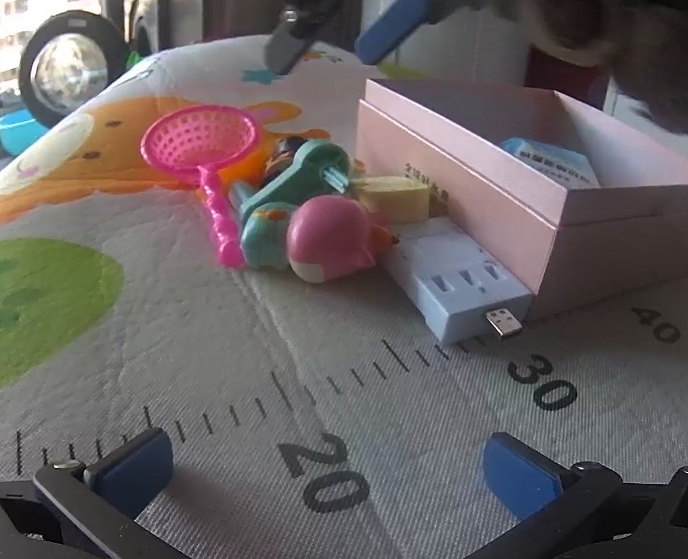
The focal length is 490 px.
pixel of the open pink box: (632, 239)
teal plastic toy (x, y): (305, 174)
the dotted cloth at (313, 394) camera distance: no dotted cloth in this image
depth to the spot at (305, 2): 149 mm
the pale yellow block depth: 241 mm
